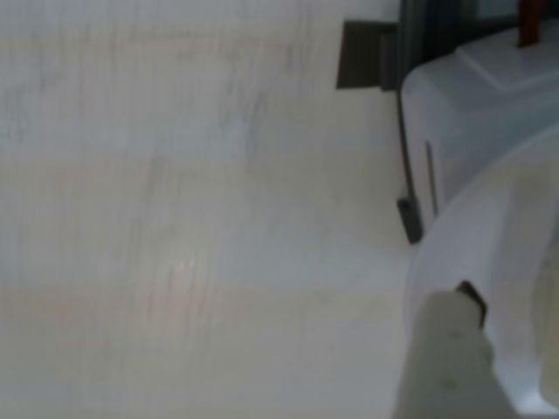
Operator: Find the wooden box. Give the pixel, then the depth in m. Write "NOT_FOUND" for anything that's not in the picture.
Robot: NOT_FOUND
